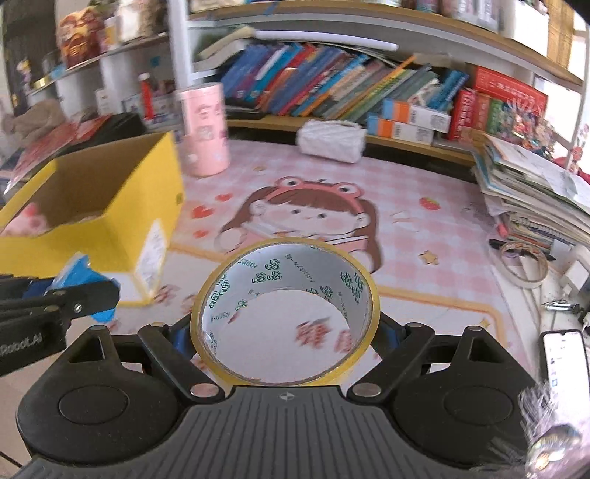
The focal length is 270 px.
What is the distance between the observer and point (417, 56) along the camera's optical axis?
46.9cm

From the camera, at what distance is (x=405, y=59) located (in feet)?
1.623

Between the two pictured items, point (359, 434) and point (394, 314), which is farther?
point (394, 314)

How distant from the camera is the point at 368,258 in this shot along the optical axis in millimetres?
316

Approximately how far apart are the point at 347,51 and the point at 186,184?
0.446 m

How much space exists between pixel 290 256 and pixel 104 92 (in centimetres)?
106.4

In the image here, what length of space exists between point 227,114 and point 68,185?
41.4cm

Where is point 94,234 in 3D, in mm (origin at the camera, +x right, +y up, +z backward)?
(-161, 9, -193)

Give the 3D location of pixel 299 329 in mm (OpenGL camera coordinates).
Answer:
(13, -78, -247)

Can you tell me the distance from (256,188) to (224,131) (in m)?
0.127

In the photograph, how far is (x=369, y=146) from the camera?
1.802ft

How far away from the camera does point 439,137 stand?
511 mm

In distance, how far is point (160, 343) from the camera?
0.248 ft

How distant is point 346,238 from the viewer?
34.3cm

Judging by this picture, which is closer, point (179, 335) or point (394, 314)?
point (179, 335)

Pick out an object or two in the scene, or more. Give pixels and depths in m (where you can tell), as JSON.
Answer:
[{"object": "white quilted purse", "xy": [330, 140], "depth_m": 0.478}, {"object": "yellow box", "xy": [111, 210], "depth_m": 0.195}, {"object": "phone", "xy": [562, 365]}, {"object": "blue packet", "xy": [79, 276], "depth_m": 0.140}, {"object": "pink cylinder", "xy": [205, 129], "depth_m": 0.419}, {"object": "thin tape ring", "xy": [524, 265]}]

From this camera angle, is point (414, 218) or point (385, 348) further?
point (414, 218)

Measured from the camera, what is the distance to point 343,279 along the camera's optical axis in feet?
0.445
